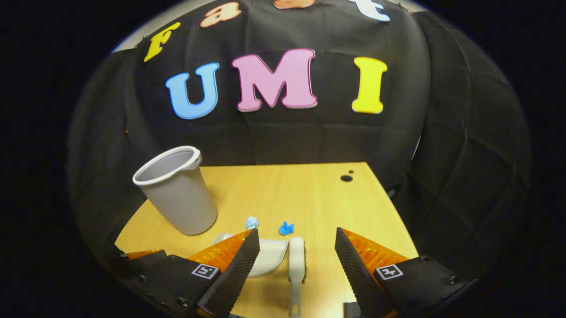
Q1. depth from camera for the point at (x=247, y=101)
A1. About 0.626 m.

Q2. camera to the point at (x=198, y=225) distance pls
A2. About 0.367 m.

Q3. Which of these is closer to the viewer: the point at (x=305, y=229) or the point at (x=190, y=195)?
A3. The point at (x=190, y=195).

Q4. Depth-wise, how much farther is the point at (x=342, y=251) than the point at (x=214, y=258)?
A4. About 0.025 m.

